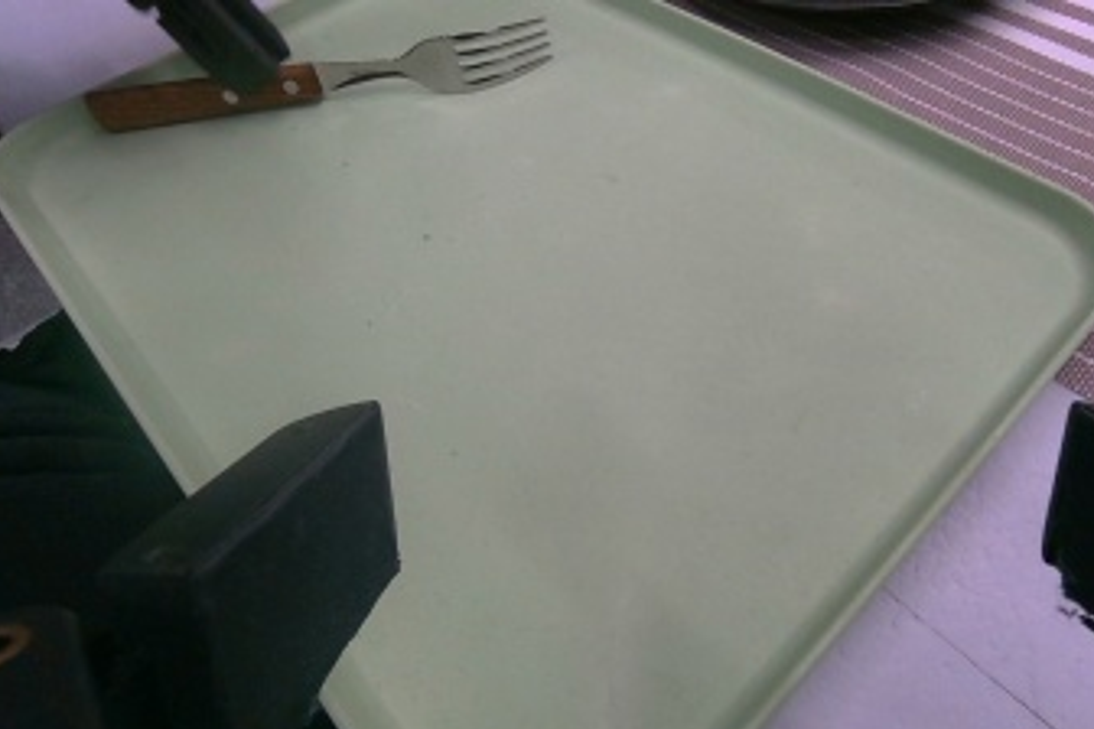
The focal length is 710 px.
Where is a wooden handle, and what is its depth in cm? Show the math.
Position in the image: (144, 105)
Opposite edges: (94, 113), (317, 84)
Apparent span = √((317 - 94)² + (113 - 84)²) = 225 px
Actual span ≈ 9.5 cm
Depth = focal length × actual span / apparent span = 710 × 9.5 / 225 = 30.0 cm
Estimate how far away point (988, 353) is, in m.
0.218
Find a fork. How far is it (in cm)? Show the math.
Position in the image: (470, 60)
Opposite edges: (99, 121), (545, 48)
Apparent span = √((545 - 99)² + (121 - 48)²) = 452 px
Actual span ≈ 19.8 cm
Depth = focal length × actual span / apparent span = 710 × 19.8 / 452 = 31.1 cm
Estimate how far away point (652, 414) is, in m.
0.214
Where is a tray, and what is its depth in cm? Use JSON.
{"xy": [698, 304], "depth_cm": 23.7}
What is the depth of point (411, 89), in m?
0.317
